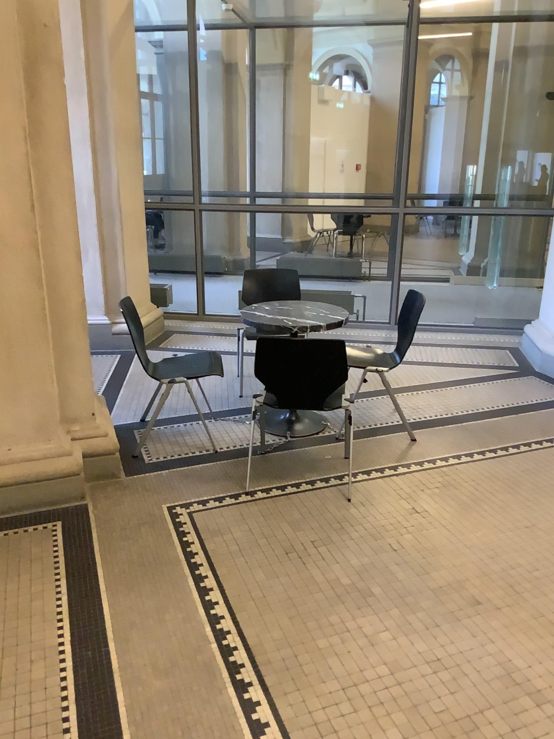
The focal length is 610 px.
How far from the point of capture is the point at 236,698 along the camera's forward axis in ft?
6.06

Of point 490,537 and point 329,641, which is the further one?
point 490,537

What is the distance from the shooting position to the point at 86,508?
9.33 ft

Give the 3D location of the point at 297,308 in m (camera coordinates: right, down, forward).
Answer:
(0.13, -0.32, 3.68)

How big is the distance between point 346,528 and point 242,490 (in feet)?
1.86

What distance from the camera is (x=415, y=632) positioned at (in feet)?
6.93

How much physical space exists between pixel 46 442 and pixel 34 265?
83cm

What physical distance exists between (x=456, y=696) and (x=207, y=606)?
88 cm

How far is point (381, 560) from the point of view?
2.50 meters

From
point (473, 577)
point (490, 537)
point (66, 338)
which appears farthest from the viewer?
point (66, 338)

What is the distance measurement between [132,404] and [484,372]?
267 cm

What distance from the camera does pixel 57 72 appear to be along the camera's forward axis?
263 cm

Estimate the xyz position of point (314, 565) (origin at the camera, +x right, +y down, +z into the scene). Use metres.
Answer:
(0.16, 0.82, 2.46)

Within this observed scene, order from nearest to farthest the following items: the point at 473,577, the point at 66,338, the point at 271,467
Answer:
the point at 473,577 < the point at 66,338 < the point at 271,467

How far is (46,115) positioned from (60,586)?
6.32 ft

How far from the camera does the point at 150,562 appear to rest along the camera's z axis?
8.10 feet

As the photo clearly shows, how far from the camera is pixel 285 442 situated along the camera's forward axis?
3.42 meters

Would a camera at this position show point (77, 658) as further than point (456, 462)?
No

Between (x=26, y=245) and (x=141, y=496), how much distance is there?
126 cm

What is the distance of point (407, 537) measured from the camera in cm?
266

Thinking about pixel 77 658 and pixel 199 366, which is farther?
pixel 199 366

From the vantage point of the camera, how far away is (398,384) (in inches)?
179

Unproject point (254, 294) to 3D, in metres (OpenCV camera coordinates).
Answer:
(-0.15, -0.47, 4.32)
